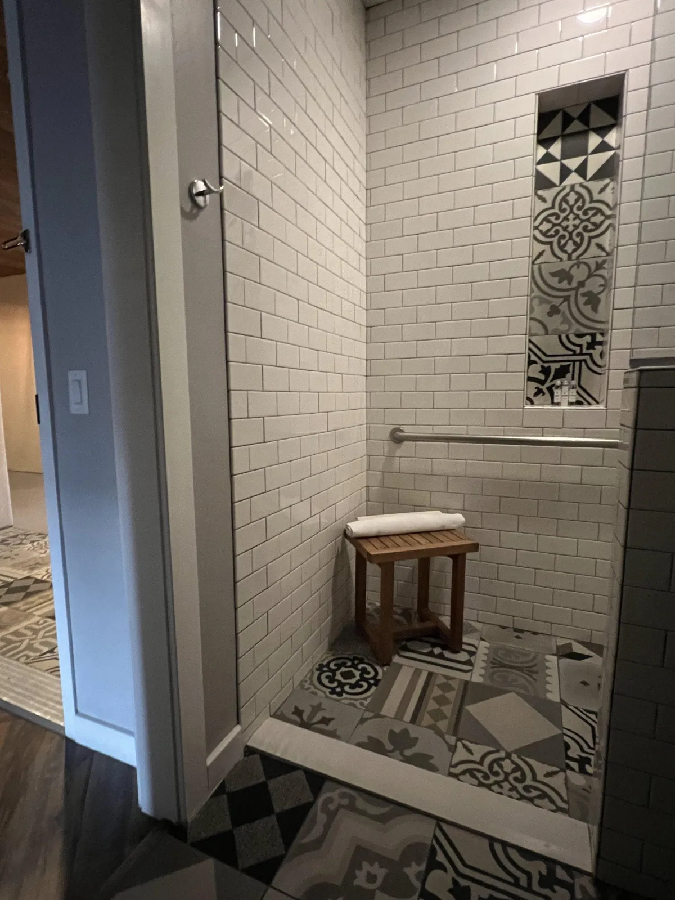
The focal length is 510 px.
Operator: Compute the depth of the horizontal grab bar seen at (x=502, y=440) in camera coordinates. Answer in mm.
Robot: Around 1840mm.
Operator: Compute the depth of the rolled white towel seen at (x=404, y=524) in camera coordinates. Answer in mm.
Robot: Around 1807mm.
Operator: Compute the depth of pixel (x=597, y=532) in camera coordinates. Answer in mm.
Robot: Around 1793mm.
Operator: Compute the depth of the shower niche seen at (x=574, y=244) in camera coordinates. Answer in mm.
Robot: Around 1802mm.
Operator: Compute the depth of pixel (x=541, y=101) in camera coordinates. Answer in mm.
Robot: Around 1766mm.
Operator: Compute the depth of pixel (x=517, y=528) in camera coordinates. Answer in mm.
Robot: Around 1889mm.
